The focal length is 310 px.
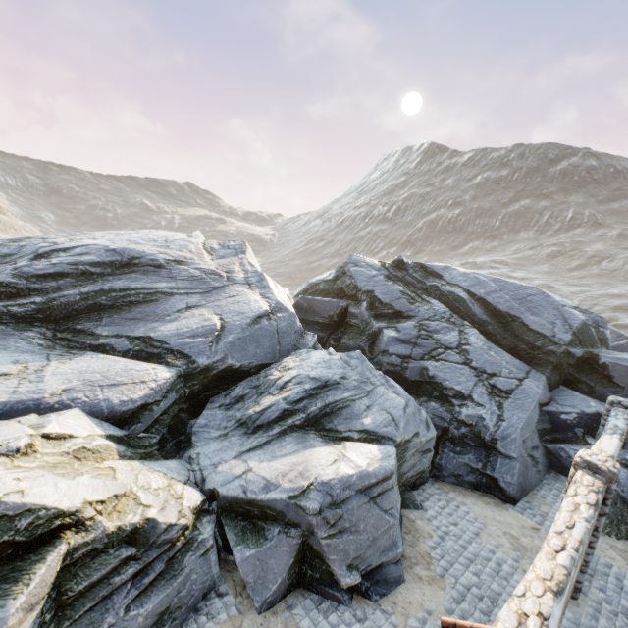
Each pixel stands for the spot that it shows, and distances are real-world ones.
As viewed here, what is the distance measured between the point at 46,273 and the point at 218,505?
34.8ft

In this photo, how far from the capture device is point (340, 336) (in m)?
16.5

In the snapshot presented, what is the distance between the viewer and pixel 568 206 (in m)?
69.1

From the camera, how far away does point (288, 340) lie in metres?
12.4

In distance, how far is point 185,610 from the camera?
5.89 meters

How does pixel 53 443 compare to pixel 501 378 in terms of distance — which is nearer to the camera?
pixel 53 443

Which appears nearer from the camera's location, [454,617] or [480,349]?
[454,617]

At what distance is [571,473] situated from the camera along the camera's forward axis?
708 centimetres

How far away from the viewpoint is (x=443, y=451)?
10789 mm

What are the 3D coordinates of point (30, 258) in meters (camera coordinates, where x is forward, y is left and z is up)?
(12.52, 11.29, 2.21)

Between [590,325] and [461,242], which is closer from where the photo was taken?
[590,325]

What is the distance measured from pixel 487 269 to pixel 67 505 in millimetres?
56952

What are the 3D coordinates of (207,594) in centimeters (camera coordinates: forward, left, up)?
(630, 214, -562)

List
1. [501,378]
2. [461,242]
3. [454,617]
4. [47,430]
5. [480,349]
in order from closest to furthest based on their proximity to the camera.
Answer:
[47,430] < [454,617] < [501,378] < [480,349] < [461,242]

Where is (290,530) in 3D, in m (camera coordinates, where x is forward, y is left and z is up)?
(6.48, 0.48, -4.47)

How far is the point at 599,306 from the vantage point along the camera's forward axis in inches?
1395

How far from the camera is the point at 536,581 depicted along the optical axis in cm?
421

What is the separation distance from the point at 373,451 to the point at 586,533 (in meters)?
4.00

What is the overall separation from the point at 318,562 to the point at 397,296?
37.3 feet

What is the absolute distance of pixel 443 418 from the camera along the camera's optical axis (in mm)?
10867

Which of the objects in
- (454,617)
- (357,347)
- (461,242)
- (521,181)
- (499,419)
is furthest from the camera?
(521,181)

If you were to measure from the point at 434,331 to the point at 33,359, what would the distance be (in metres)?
14.0

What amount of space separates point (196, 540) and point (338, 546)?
2878mm
